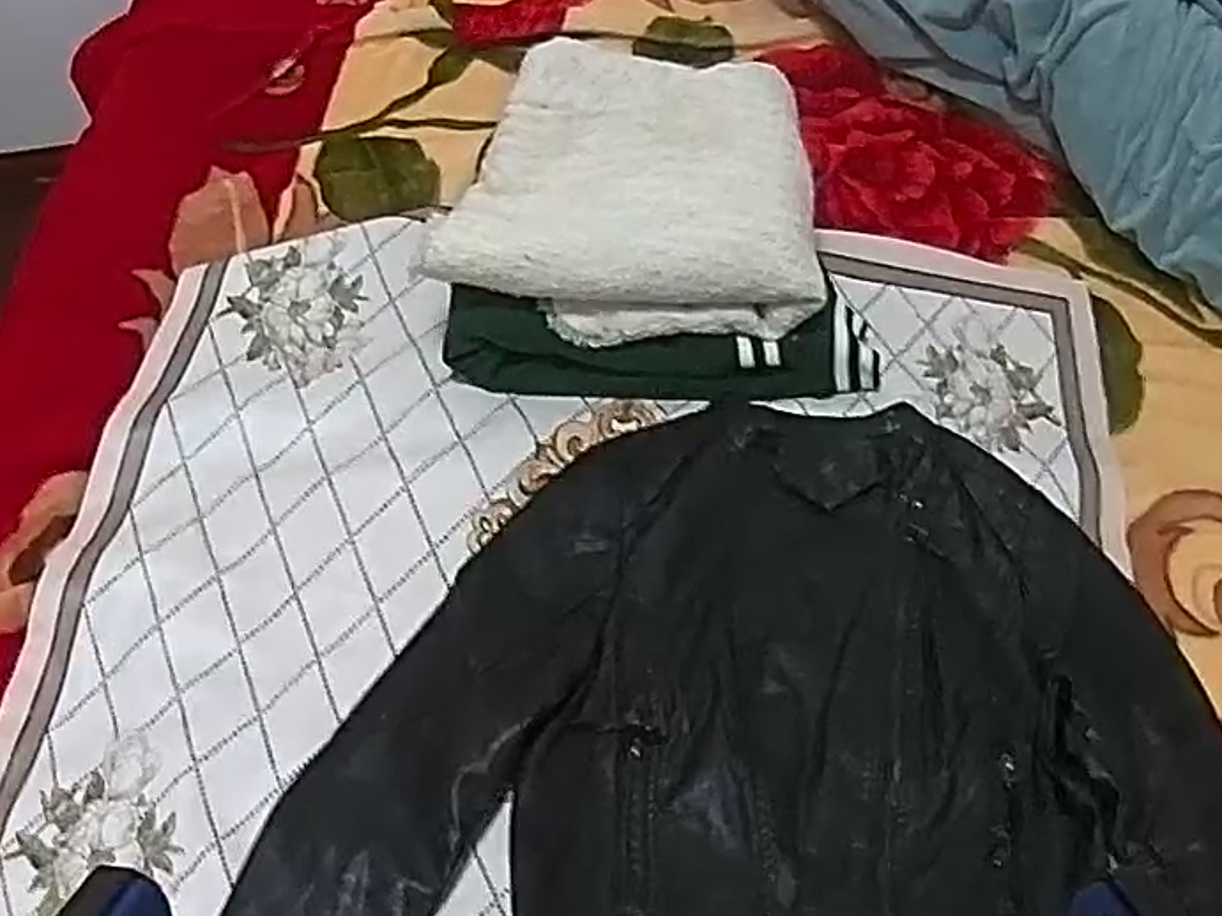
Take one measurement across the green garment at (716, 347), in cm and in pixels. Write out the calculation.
Physical size ~ 39.3 cm
Edges: (446, 338), (876, 353)
Size in pixels = sqrt((876 - 446)**2 + (353 - 338)**2) = 430 px
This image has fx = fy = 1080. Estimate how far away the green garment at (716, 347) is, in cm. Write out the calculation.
Depth = focal length * physical size / size in pixels = 1080 * 39.3 / 430 = 98.7 cm
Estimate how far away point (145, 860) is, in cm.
74.8
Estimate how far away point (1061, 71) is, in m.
1.023
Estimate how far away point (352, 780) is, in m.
0.771
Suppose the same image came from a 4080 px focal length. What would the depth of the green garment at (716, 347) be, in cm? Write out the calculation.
Depth = focal length * physical size / size in pixels = 4080 * 39.3 / 430 = 372.9 cm
